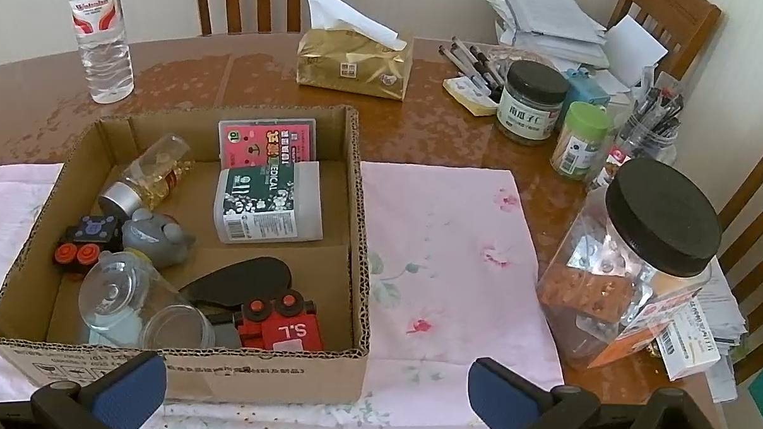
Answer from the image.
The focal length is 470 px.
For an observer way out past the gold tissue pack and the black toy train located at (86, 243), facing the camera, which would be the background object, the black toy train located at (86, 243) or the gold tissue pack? The black toy train
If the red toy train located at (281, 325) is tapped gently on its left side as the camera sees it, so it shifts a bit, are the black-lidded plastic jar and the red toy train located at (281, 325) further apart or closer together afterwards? Closer together
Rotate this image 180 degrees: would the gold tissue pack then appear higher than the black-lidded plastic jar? No
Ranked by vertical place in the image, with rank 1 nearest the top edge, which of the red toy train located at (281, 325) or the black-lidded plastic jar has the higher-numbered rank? The red toy train
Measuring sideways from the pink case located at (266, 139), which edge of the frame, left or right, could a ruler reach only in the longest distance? Right
